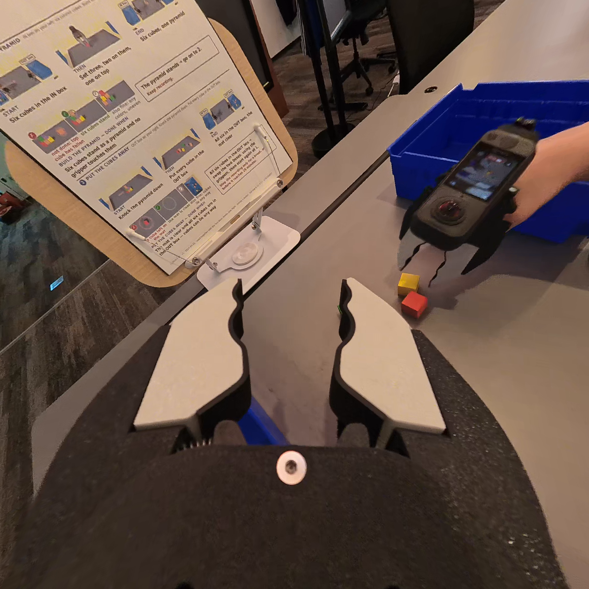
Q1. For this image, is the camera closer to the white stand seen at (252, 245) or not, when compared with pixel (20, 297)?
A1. Yep.

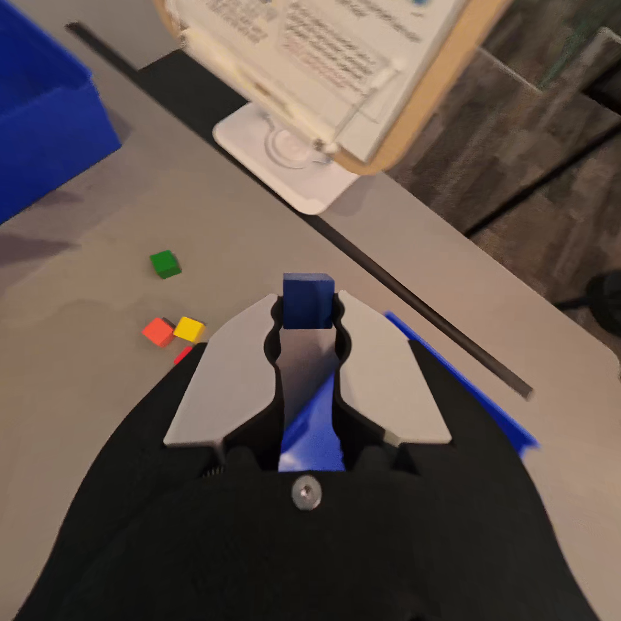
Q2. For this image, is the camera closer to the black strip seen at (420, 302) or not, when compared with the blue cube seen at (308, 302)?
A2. Nope.

